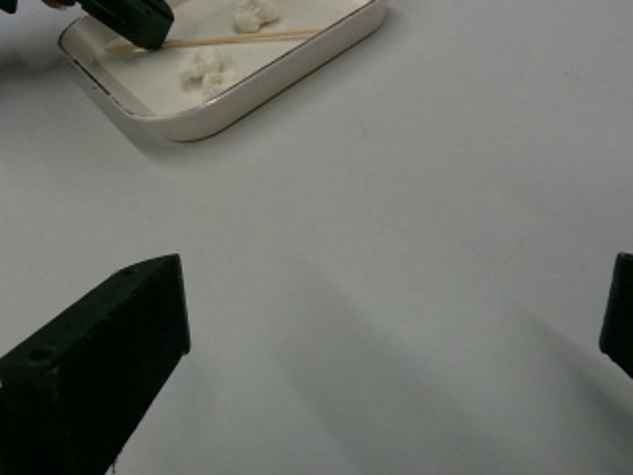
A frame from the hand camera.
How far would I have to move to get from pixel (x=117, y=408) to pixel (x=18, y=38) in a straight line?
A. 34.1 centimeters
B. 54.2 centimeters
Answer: A
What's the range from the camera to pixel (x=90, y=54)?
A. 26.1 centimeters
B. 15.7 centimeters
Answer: A
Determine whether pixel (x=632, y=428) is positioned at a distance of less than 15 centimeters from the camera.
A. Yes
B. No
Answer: A
